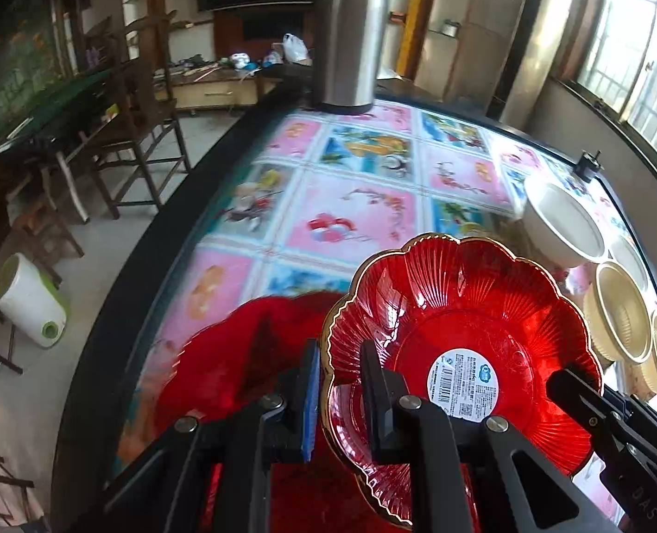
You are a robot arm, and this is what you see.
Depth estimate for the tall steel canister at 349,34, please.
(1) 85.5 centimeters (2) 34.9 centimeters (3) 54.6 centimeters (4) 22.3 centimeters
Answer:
(2) 34.9 centimeters
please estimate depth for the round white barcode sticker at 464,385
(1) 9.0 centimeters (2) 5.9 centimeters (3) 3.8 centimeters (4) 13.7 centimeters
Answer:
(4) 13.7 centimeters
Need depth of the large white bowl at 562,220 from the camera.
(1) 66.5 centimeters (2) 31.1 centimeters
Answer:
(2) 31.1 centimeters
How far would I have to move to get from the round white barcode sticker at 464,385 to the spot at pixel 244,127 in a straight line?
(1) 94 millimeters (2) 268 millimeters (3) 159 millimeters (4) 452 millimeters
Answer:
(4) 452 millimeters
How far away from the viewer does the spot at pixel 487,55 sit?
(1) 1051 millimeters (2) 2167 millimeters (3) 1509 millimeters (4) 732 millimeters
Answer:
(3) 1509 millimeters
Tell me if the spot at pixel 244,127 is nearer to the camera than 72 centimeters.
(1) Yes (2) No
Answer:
(1) Yes
